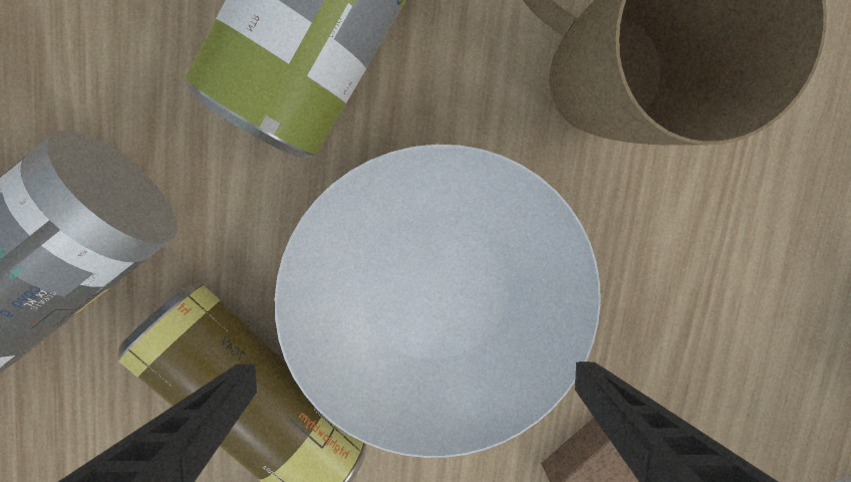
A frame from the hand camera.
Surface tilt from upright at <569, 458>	0 degrees
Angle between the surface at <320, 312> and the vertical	49 degrees
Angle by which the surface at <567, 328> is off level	53 degrees
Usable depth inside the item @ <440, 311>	4.0 cm
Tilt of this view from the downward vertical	11 degrees
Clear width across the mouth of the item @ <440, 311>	16.1 cm
